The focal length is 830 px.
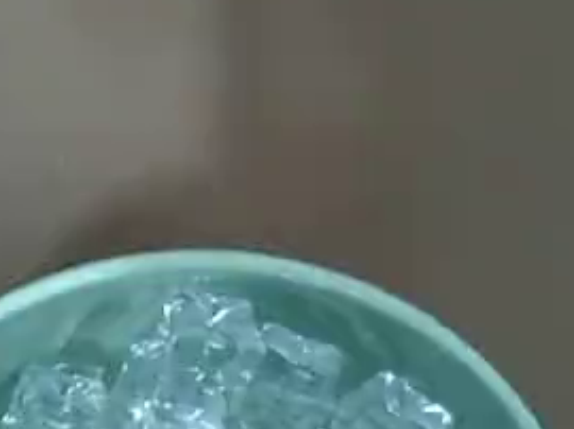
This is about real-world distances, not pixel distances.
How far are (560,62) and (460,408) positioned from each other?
0.077m

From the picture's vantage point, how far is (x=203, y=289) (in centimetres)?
15.6

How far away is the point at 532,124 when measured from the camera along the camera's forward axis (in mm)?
180

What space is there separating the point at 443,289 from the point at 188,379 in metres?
0.060

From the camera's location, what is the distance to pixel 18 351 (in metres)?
0.151

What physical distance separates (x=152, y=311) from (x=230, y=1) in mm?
64

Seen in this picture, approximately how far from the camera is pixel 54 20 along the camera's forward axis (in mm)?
168

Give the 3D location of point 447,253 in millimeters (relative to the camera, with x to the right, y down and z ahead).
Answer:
(34, 9, 182)

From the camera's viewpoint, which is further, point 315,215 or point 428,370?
point 315,215

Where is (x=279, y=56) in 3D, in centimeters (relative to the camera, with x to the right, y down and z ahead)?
(-0.2, -3.2, 17.3)

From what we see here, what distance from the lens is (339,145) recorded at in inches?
6.96

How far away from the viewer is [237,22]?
0.171 metres

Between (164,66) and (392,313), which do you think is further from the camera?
(164,66)

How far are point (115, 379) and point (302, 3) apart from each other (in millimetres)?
85

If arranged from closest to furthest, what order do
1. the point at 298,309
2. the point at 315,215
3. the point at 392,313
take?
the point at 392,313 → the point at 298,309 → the point at 315,215

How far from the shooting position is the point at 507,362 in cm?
18.7

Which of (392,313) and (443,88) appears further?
(443,88)

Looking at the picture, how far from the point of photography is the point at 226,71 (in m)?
0.172

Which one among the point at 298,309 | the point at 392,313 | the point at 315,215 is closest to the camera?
the point at 392,313

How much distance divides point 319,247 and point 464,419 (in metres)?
0.048

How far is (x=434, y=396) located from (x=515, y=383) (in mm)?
41

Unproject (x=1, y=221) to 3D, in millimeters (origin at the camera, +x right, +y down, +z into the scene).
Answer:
(-61, 2, 171)

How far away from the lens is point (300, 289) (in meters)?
0.143
